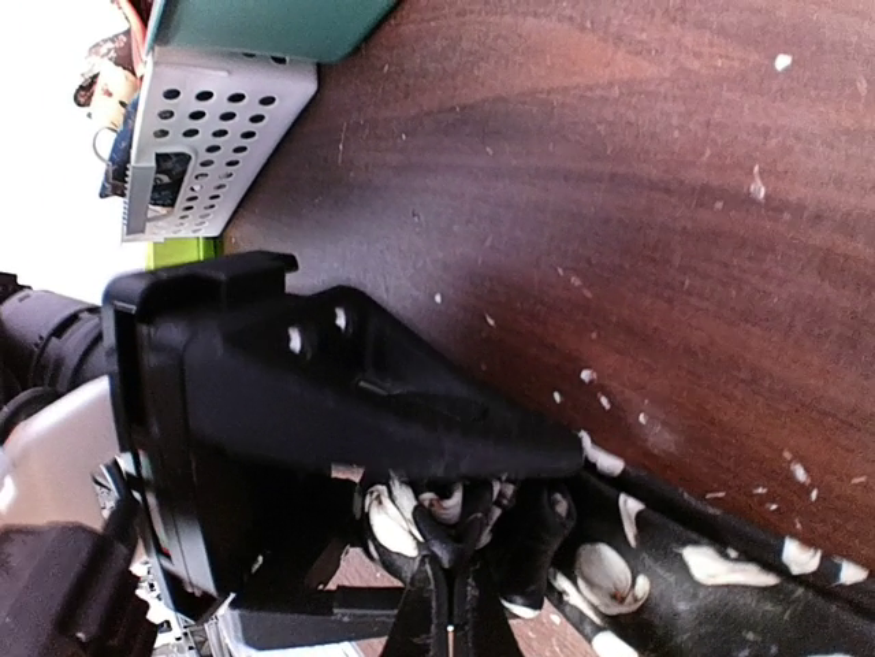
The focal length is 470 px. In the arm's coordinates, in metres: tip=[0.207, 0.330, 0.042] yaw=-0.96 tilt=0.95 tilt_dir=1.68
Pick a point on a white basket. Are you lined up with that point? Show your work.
White basket: at (223, 108)
Spot straight below the gripper: (506, 550)
Gap right in the image ≈ -0.136 m
Gap up in the image ≈ 0.156 m
Image right, in the arm's axes = (cos(yaw), sin(yaw)) = (cos(-0.96), sin(-0.96)) = (0.574, -0.819)
Image up, in the arm's axes = (-sin(yaw), cos(yaw)) = (0.819, 0.574)
Move = gap right · image right + gap up · image up = -0.136 · (0.574, -0.819) + 0.156 · (0.819, 0.574) = (0.050, 0.201) m
Goal = tip + move = (0.207, 0.330) + (0.050, 0.201) = (0.257, 0.531) m
Distance to move = √(0.050² + 0.201²) = 0.207 m
Lined up (within 0.02 m)? 0.207 ≥ 0.02, so no
